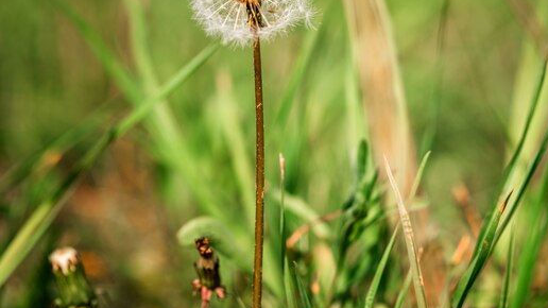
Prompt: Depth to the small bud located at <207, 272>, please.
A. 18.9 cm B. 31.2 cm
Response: B.

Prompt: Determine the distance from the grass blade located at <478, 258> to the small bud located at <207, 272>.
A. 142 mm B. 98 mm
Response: B.

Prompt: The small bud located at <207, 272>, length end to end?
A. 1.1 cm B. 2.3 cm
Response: B.

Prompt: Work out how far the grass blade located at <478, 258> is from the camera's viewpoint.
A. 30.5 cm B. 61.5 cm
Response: A.

